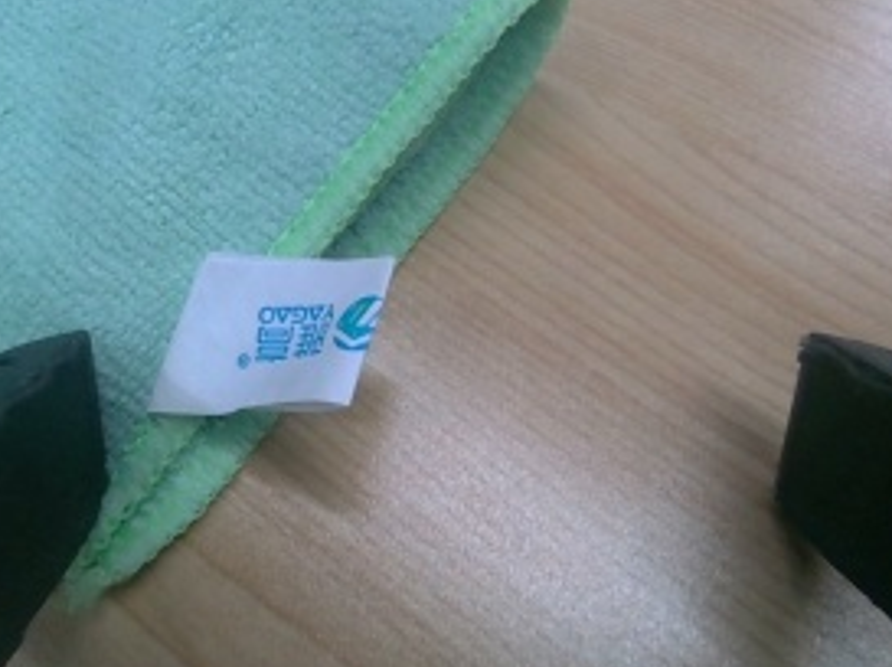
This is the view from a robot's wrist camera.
Q: With the towel at (53, 109) as the reference, is the white tag to its left or right in the image?
[A] right
[B] left
A: [A]
Q: Picture-wise, does getting the white tag to the towel at (53, 109) require moving it down or up?
[A] down
[B] up
A: [B]
Q: In terms of width, is the white tag larger than 0.03 m?
[A] Yes
[B] No
A: [B]
